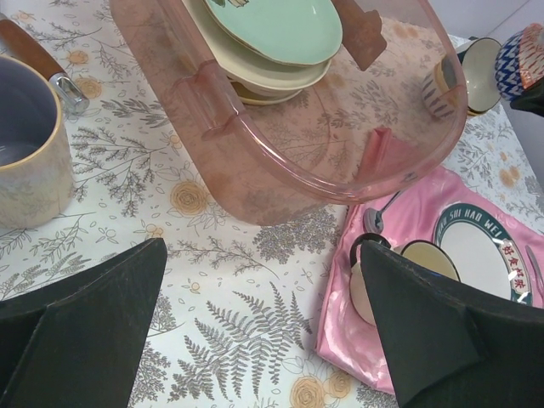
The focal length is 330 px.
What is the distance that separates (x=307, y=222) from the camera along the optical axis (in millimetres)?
408

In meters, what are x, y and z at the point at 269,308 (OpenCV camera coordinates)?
(0.005, 0.107, 0.349)

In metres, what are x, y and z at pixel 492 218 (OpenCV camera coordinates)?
(0.363, 0.017, 0.527)

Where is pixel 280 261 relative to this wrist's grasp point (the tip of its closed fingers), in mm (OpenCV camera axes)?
(18, 43, 224)

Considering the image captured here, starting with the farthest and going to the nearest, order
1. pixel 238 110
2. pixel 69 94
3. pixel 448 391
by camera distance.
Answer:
1. pixel 69 94
2. pixel 238 110
3. pixel 448 391

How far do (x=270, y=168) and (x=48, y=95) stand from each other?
0.158 m

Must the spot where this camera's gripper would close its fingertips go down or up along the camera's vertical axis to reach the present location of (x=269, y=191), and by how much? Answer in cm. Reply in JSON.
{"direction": "up", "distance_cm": 3.1}

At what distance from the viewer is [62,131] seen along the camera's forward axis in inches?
8.80

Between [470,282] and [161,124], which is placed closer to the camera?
[161,124]

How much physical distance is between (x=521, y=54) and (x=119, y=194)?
51.0 centimetres

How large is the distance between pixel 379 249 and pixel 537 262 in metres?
0.617

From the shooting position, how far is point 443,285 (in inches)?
3.63

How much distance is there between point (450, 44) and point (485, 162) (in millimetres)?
332

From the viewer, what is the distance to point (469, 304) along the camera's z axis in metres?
0.077

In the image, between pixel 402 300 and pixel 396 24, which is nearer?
pixel 402 300

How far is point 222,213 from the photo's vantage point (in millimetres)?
366

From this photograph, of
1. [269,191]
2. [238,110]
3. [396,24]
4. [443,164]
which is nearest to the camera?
[238,110]

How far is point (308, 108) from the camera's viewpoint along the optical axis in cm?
47.7

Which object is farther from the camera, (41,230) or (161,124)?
(161,124)

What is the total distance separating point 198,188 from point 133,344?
10.19 inches

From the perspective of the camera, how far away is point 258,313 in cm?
34.3

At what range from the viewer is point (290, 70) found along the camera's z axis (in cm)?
38.9

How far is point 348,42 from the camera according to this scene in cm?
48.0

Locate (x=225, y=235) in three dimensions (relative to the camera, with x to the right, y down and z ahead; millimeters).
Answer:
(-42, 31, 358)

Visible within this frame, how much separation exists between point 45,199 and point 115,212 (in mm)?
71

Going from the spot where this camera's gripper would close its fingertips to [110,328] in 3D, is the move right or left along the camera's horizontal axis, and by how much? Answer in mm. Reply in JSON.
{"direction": "left", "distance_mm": 45}

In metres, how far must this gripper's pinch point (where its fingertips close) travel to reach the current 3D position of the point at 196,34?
0.167
